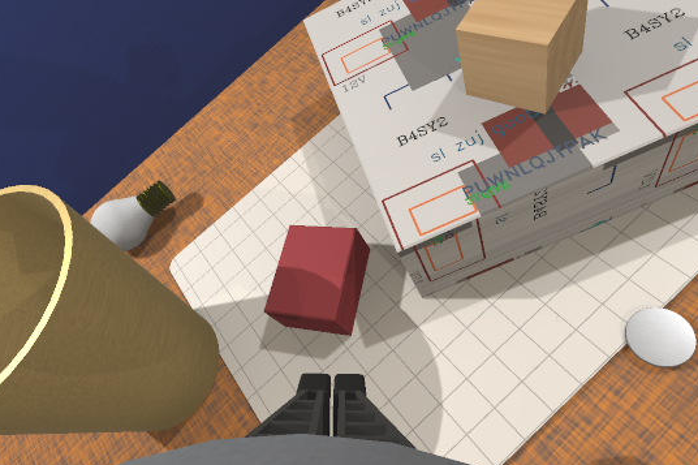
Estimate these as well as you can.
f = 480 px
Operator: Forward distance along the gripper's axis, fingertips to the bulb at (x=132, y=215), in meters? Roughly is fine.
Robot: 0.15 m ahead.
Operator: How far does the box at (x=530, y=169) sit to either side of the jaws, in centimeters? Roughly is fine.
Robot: Close to 8 cm to the right.
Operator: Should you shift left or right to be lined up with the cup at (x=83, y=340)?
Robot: The answer is left.
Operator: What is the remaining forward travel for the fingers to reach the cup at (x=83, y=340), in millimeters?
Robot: Around 18 mm forward.
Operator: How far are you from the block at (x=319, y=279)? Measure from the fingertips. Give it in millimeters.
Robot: 85 mm away.
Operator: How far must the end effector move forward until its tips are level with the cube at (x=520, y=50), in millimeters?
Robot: About 31 mm.
